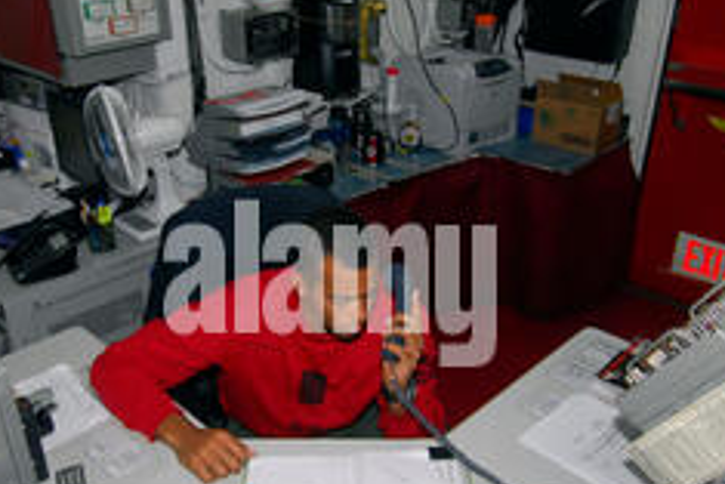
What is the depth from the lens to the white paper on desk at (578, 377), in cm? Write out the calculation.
Edges: (544, 361), (610, 361)
Real size parallel to the image plane: about 15.1 cm
Size in pixels = 610 - 544 = 66 px
Focal length: about 750 px
Distance from the camera = focal length * real size / size in pixels = 750 * 15.1 / 66 = 171.6 cm
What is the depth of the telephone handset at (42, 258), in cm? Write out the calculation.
Edges: (6, 259), (78, 259)
Real size parallel to the image plane: about 21.5 cm
Size in pixels = 78 - 6 = 72 px
Distance from the camera = focal length * real size / size in pixels = 750 * 21.5 / 72 = 224.0 cm
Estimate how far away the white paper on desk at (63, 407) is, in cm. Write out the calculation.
Edges: (45, 369), (79, 437)
Real size parallel to the image plane: about 16.3 cm
Size in pixels = sqrt((79 - 45)^2 + (437 - 369)^2) = 76 px
Distance from the camera = focal length * real size / size in pixels = 750 * 16.3 / 76 = 160.9 cm
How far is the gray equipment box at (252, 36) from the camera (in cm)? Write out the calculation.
Edges: (220, 36), (295, 36)
Real size parallel to the image plane: about 28.8 cm
Size in pixels = 295 - 220 = 75 px
Distance from the camera = focal length * real size / size in pixels = 750 * 28.8 / 75 = 288.0 cm
